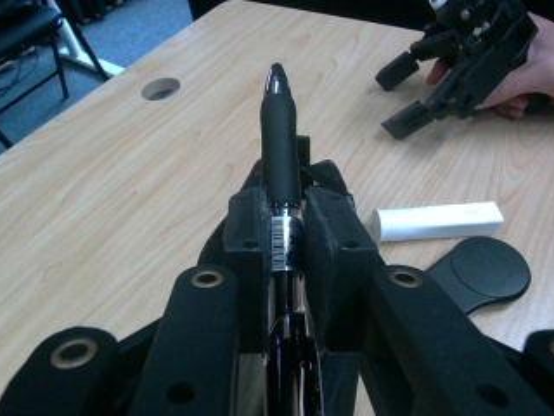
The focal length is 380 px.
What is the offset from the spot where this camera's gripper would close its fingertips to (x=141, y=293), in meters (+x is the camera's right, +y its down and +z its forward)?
(-0.107, 0.059, 0.170)

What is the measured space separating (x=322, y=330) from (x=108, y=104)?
1.498 ft

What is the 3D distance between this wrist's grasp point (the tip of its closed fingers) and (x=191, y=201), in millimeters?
241

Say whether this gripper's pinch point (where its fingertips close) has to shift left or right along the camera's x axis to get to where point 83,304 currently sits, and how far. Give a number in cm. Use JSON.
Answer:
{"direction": "left", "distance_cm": 15.2}

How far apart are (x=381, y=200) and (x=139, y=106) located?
0.304m

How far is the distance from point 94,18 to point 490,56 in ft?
7.624

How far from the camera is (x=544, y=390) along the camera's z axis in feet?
0.191

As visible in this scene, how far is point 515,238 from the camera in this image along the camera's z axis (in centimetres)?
29.3

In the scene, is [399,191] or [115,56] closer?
[399,191]

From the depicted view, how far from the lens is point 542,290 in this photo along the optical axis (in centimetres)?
26.6

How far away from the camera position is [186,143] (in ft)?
1.290

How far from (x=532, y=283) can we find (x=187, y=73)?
424 millimetres

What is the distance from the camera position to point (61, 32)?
1655mm

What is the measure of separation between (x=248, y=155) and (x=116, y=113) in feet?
0.615

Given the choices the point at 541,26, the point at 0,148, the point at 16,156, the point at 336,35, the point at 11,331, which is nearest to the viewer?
the point at 11,331

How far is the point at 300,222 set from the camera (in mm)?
118

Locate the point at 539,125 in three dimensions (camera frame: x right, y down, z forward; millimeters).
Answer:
(244, -77, 368)

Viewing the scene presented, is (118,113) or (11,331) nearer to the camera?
(11,331)

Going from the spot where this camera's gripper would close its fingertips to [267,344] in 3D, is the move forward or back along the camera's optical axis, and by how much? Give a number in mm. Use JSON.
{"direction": "back", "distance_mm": 26}

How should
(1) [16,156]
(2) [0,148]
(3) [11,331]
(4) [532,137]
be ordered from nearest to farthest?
(3) [11,331]
(4) [532,137]
(1) [16,156]
(2) [0,148]

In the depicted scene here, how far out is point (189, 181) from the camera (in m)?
0.357

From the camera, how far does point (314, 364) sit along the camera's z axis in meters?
0.088

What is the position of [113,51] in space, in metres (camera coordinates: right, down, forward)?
(-0.815, -0.780, 1.810)

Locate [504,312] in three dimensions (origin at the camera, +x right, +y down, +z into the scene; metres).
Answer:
(0.150, 0.069, 0.258)

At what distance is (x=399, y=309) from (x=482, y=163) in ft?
1.061

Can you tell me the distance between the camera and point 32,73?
5.607 ft

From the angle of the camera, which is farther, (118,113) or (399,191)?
(118,113)
